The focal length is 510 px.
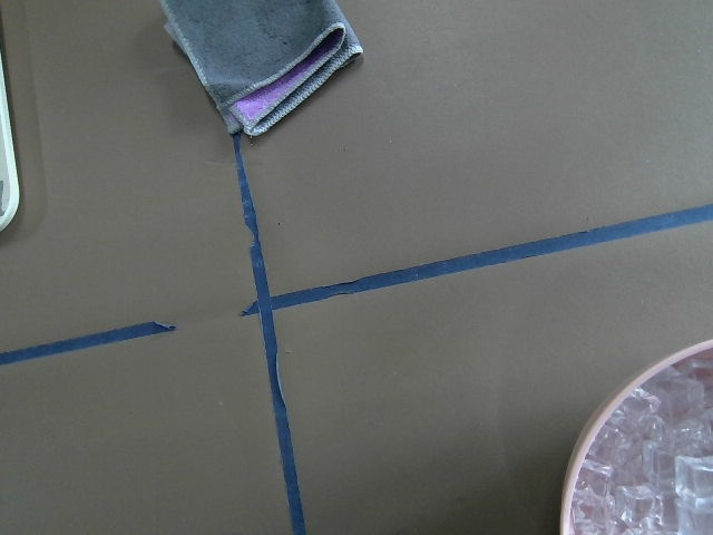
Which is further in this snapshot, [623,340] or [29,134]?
[29,134]

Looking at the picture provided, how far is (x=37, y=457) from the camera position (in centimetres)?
40.9

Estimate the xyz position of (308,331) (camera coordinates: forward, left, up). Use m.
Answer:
(0.376, 0.036, -0.048)

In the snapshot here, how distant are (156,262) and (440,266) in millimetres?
221

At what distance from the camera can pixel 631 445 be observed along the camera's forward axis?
0.281 m

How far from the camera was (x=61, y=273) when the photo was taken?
1.382ft

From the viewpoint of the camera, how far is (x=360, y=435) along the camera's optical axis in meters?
0.362

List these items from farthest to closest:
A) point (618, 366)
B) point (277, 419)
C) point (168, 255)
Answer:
point (168, 255) → point (277, 419) → point (618, 366)

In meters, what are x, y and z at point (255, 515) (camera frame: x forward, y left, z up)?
(0.370, 0.074, -0.180)

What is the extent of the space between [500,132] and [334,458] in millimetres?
258

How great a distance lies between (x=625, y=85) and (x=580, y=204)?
0.287 feet

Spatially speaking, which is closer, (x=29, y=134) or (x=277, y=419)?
(x=277, y=419)

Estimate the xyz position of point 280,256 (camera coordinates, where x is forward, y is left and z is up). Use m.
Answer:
(0.386, 0.058, 0.007)

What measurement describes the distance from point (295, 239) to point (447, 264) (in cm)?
11.3

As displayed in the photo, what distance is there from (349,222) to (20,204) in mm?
286

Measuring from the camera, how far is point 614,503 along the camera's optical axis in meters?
0.284

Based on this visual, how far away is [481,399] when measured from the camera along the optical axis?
0.348 metres

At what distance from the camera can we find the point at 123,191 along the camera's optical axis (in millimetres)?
418

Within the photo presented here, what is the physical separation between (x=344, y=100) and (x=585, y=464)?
28.9cm

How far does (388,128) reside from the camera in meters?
0.380

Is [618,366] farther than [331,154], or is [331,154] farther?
[331,154]

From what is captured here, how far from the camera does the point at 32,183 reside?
17.15 inches

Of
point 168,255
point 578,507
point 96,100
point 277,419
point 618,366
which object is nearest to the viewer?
point 578,507
